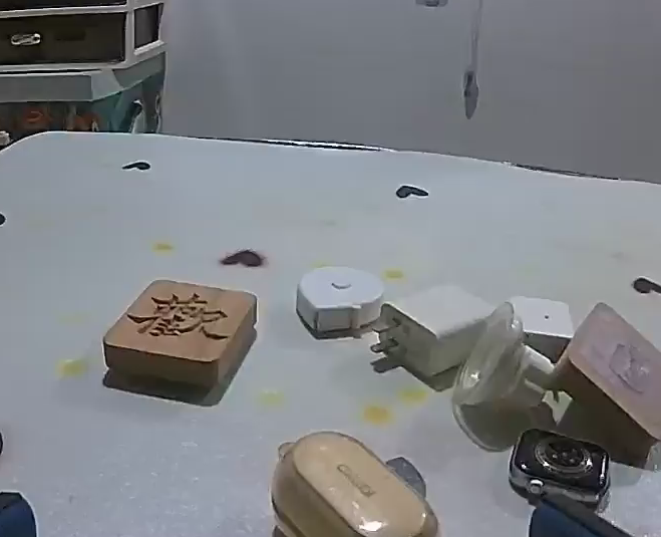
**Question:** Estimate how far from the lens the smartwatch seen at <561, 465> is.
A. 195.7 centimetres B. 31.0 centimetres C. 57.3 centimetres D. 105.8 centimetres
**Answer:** B

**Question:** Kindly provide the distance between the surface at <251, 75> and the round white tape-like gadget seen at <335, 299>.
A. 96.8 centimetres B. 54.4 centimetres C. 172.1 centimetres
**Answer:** A

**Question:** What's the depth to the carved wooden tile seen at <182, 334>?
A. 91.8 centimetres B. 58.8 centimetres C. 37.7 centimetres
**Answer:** C

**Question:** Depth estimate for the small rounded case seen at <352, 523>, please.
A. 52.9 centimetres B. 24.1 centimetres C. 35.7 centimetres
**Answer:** B

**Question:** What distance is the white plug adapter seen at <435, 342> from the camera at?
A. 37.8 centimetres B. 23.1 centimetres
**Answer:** A

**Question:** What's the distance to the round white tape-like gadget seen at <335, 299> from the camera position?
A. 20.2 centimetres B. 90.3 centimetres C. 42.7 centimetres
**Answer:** C

